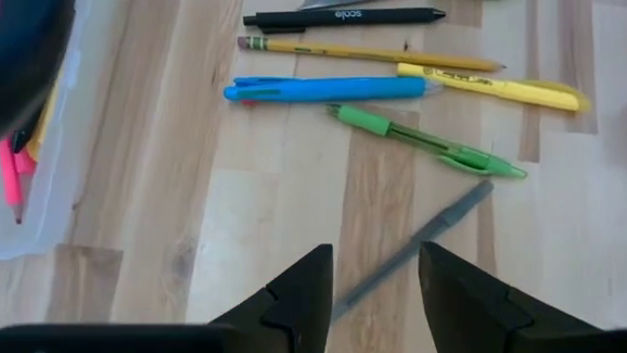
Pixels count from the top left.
- If fog creeps into the image from the top edge, which of the green pen at (458, 155) or the grey pen at (453, 213) is swallowed first?
A: the grey pen
B: the green pen
- B
- Suppose someone pokes the grey pen at (453, 213) so it slides right in the picture; does it go away from the centre or toward the centre of the frame?
A: away from the centre
B: toward the centre
- A
- Rotating the picture 90 degrees counterclockwise, which would sit farther right, the green pen at (458, 155) or the yellow pencil at (248, 42)?
A: the yellow pencil
B: the green pen
- B
- If you cut the photo vertically between the green pen at (458, 155) and the pink marker at (16, 197), would the pink marker at (16, 197) be on the right-hand piece?
A: yes
B: no
- B
- A vertical line sweeps across the photo from left to right. Which does it reach last, the pink marker at (16, 197) or the grey pen at (453, 213)?
A: the pink marker
B: the grey pen
- B
- Suppose the green pen at (458, 155) moved straight down the image without any sideways drift. Would it end up in the right half of the frame?
A: no
B: yes
- B
